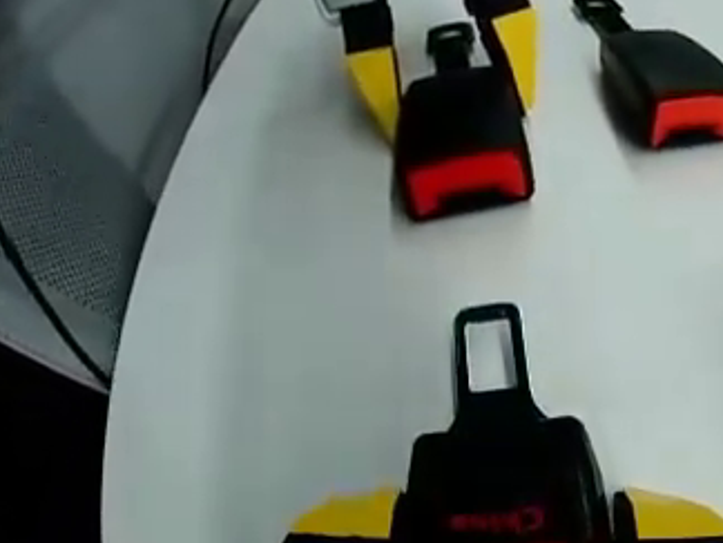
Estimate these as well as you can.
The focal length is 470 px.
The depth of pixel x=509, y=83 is 7.4 inches.
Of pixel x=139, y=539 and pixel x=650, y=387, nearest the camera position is pixel x=650, y=387.
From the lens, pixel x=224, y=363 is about 7.3 inches away.
